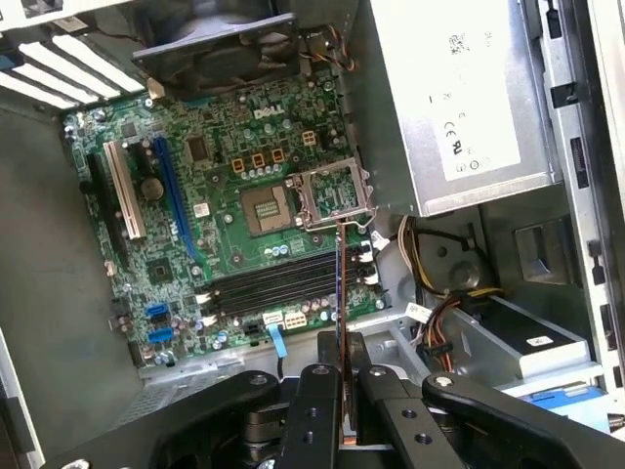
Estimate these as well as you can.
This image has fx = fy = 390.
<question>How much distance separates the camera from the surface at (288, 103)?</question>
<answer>The depth is 34.5 centimeters.</answer>
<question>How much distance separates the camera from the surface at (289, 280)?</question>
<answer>The depth is 35.4 centimeters.</answer>
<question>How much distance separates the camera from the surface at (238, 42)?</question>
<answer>The depth is 22.4 centimeters.</answer>
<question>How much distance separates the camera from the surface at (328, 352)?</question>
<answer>The depth is 14.5 centimeters.</answer>
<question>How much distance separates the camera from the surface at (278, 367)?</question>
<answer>The depth is 36.8 centimeters.</answer>
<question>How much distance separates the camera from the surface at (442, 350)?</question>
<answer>The depth is 34.1 centimeters.</answer>
